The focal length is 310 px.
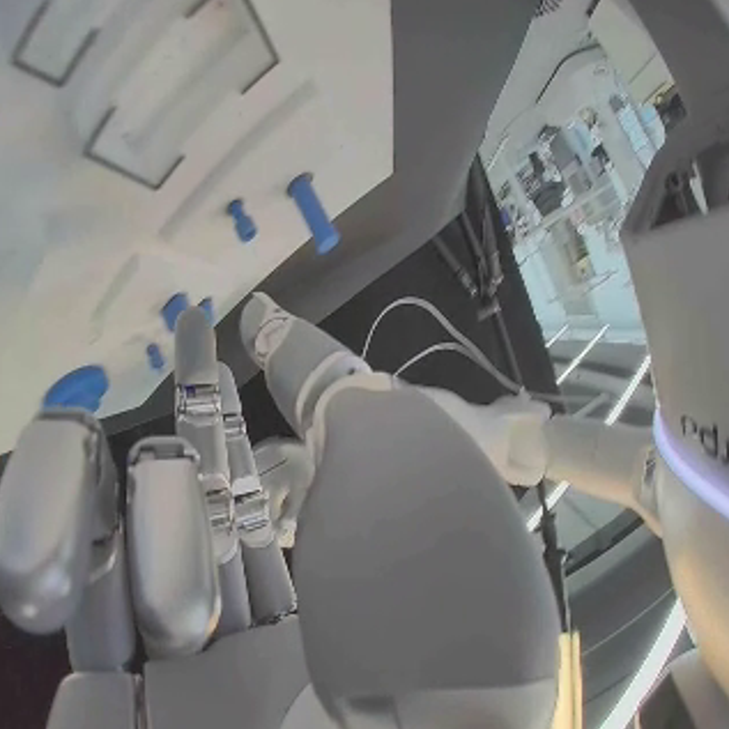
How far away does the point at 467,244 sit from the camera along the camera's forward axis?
2.474 ft

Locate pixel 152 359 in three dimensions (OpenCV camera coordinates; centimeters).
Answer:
(-17.4, -0.9, 22.0)

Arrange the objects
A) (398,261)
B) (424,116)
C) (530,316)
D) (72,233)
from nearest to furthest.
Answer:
1. (72,233)
2. (424,116)
3. (398,261)
4. (530,316)

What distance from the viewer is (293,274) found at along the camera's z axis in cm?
36.2

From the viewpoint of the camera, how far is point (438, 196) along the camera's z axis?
0.45 meters

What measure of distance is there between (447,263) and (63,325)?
0.72 meters

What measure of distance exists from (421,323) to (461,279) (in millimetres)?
125

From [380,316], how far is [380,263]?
0.14 meters

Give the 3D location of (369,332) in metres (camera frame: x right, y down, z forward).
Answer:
(0.011, -0.060, 0.730)

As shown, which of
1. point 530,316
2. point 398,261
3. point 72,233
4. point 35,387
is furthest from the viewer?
point 530,316

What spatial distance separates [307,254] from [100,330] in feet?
0.72

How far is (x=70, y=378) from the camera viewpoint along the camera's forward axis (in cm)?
16.7

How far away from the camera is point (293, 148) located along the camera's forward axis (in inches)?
6.77

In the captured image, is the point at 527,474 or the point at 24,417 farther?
the point at 527,474

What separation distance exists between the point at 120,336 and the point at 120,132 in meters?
0.17

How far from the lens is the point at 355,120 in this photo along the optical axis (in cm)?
18.9

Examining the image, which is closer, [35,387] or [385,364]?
[35,387]

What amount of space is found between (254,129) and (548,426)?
490 mm

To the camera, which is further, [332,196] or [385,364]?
[385,364]

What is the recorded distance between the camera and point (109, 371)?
216mm

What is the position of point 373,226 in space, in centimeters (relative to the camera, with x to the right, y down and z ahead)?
(1.5, -14.4, 39.9)

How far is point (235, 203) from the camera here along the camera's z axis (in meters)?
0.17

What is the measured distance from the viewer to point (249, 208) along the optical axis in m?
0.19
